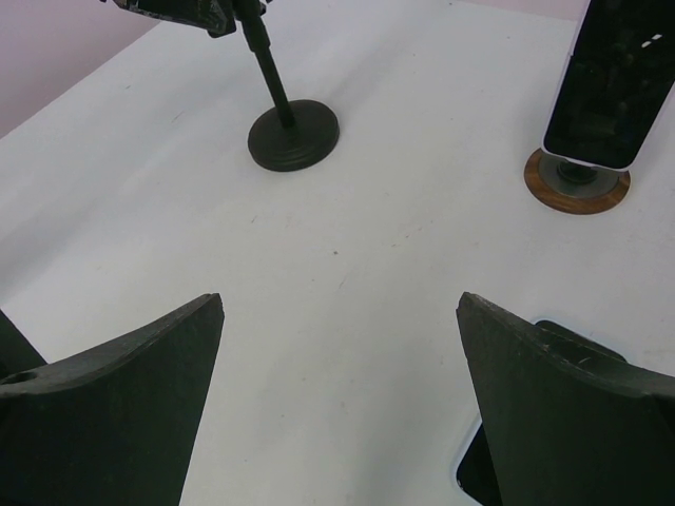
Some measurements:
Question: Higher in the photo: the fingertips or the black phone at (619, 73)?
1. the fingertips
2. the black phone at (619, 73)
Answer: 2

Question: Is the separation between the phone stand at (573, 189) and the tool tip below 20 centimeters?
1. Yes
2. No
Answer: 2

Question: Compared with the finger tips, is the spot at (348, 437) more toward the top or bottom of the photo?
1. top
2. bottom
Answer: 2

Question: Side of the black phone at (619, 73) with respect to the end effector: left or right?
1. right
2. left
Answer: 1

